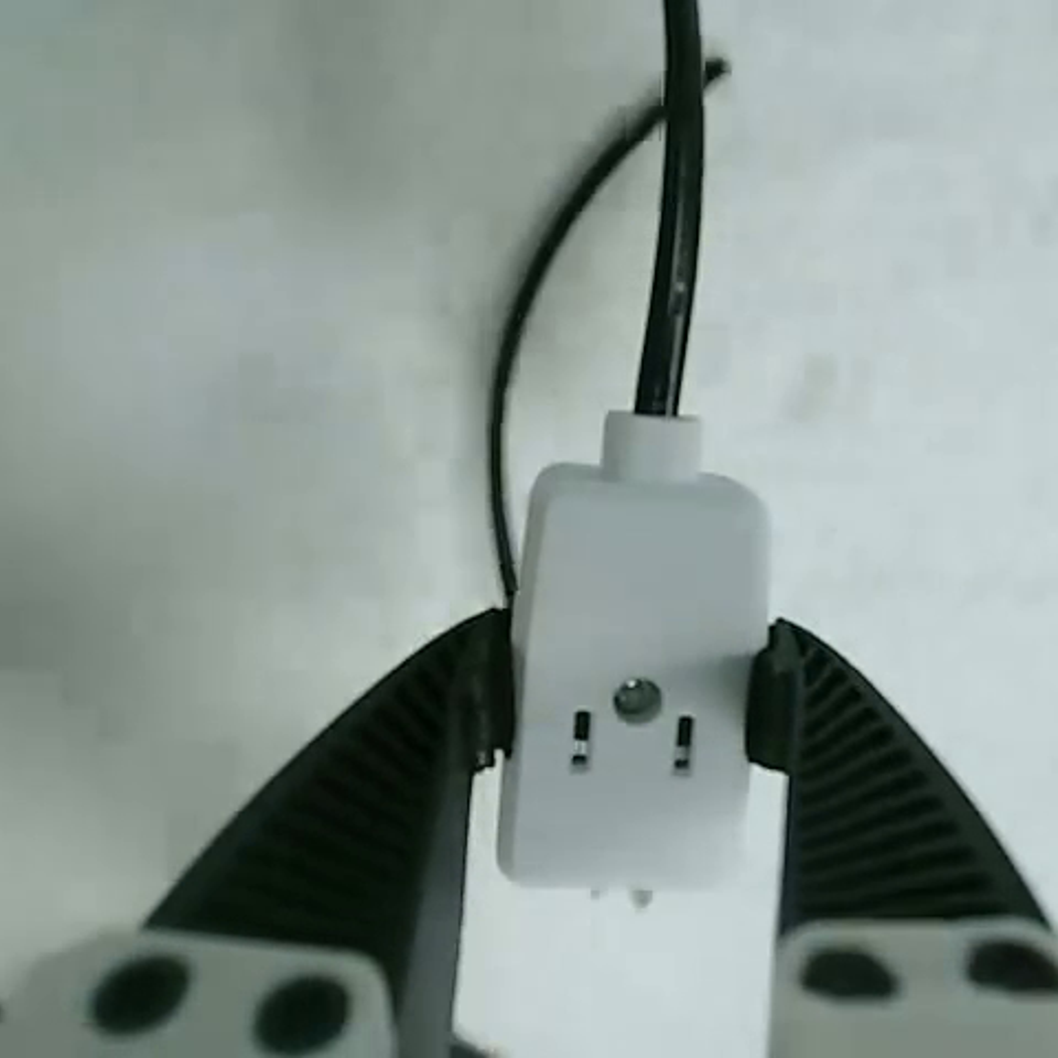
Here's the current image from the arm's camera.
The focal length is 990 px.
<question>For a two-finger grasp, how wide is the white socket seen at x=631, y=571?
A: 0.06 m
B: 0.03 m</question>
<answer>B: 0.03 m</answer>
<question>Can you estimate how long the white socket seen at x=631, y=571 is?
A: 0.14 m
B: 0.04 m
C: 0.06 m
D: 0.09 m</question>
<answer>C: 0.06 m</answer>
